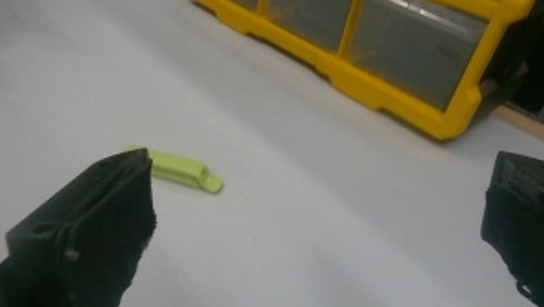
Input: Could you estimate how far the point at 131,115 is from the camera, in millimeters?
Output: approximately 296 millimeters
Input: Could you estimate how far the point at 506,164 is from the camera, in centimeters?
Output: approximately 8.3 centimeters
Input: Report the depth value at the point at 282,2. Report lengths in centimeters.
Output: approximately 42.7 centimeters
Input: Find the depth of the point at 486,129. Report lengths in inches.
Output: approximately 15.0 inches
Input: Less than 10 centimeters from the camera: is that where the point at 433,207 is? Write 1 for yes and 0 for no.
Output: 0
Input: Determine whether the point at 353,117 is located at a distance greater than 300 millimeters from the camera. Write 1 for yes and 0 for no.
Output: 1
